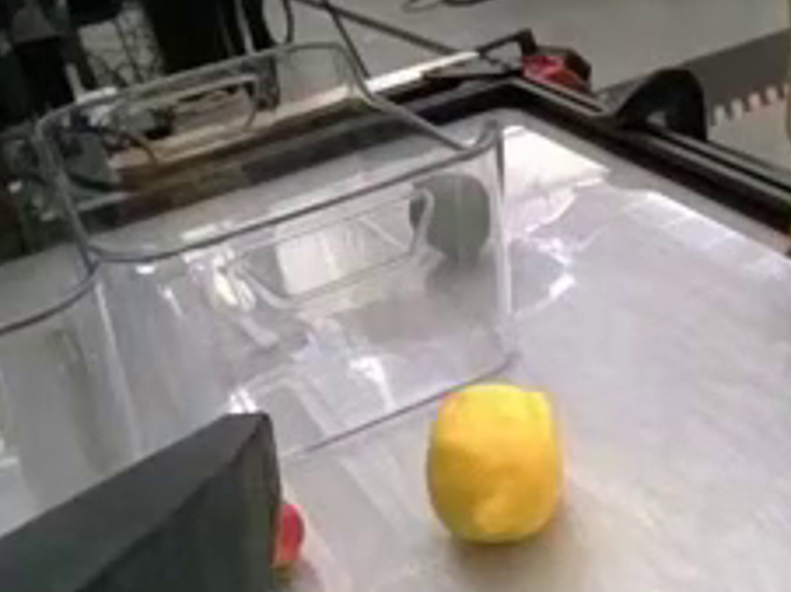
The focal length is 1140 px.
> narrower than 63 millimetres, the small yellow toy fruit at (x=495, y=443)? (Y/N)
Y
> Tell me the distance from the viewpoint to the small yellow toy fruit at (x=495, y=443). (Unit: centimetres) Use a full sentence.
The camera is separated from the small yellow toy fruit at (x=495, y=443) by 37.8 centimetres.
